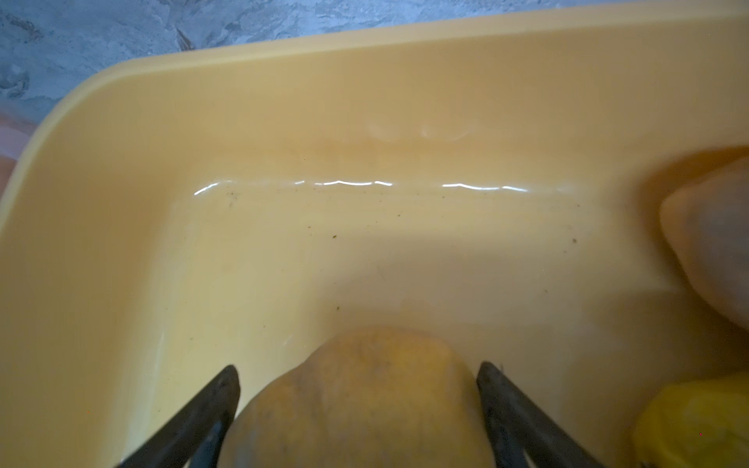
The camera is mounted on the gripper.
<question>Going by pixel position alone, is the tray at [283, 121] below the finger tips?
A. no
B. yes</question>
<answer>A</answer>
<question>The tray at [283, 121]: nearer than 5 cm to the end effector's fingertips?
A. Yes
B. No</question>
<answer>B</answer>
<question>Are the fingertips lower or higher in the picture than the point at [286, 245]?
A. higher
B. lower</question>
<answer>B</answer>
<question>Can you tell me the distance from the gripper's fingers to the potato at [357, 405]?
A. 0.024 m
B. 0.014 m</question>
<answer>A</answer>
